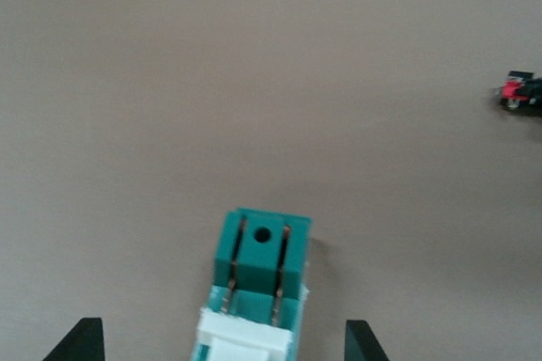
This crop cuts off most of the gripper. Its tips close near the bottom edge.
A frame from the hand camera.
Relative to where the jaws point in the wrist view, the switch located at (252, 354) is 0.5 cm down.
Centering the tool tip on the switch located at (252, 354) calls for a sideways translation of 1.1 cm to the right.
